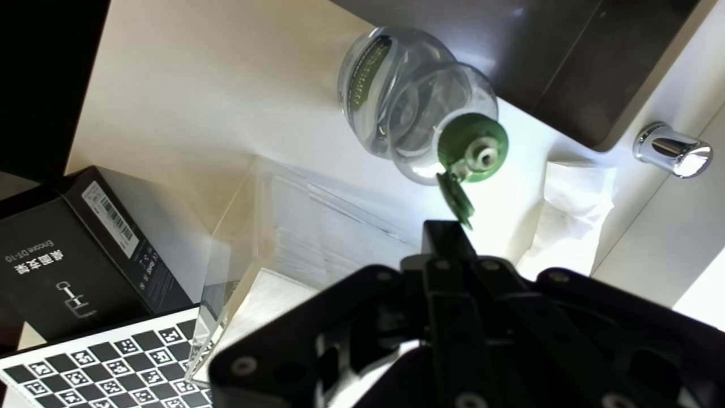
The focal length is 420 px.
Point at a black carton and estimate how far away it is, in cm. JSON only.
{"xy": [85, 254], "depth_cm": 31.7}
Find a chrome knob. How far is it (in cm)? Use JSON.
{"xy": [670, 151], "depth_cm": 43.4}
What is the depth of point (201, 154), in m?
0.37
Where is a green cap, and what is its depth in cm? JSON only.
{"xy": [470, 142], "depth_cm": 17.6}
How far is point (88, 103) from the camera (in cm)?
33.4
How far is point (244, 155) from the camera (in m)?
0.38
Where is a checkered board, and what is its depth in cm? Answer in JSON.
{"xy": [113, 363], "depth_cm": 34.8}
